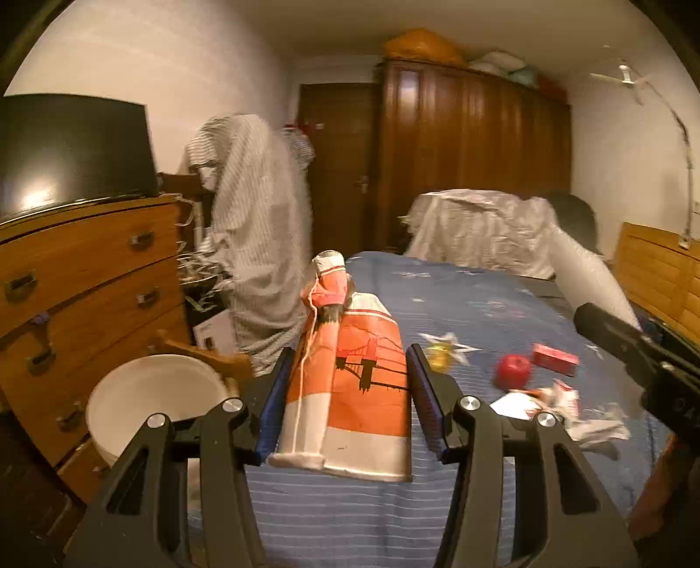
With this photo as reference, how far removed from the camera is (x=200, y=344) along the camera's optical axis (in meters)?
0.887

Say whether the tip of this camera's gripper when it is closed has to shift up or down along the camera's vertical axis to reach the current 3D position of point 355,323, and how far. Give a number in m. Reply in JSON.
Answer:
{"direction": "up", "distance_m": 0.022}

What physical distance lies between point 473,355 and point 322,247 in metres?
2.287

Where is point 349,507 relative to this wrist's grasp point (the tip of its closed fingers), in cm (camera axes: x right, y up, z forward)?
(-0.4, -18.5, 7.6)

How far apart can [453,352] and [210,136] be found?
1.523 m

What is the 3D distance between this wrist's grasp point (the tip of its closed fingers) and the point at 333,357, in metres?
0.043

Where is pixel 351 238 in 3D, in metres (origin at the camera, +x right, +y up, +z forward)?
(-0.013, 0.521, 2.638)

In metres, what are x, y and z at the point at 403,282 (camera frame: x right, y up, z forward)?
(0.183, 0.032, 0.969)

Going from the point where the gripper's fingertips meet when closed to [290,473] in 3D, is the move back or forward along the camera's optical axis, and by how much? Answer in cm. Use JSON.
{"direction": "forward", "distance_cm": 10.1}

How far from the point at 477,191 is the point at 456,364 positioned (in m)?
1.772

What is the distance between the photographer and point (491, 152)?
178.5 centimetres

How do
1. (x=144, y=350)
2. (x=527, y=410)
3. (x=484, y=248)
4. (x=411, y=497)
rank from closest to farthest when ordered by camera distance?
(x=411, y=497) < (x=527, y=410) < (x=144, y=350) < (x=484, y=248)

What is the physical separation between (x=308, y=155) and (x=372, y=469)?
8.253ft

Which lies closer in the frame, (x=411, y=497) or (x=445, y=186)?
(x=411, y=497)

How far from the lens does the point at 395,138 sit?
186.4 cm

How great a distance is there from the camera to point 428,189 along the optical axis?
195.2cm

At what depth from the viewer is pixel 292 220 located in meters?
1.667

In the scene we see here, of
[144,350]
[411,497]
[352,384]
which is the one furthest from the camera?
[144,350]

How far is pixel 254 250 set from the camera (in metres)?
1.247

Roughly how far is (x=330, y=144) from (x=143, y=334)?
2391mm

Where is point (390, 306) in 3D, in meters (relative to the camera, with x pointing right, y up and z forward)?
(0.105, -0.045, 0.748)

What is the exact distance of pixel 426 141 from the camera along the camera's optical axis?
6.032 feet

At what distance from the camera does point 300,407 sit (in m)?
0.077

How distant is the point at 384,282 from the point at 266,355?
662mm

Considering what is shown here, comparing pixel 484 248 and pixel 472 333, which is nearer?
pixel 472 333

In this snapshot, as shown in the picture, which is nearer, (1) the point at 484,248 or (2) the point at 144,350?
(2) the point at 144,350

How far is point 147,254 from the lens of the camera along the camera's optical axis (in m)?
0.609
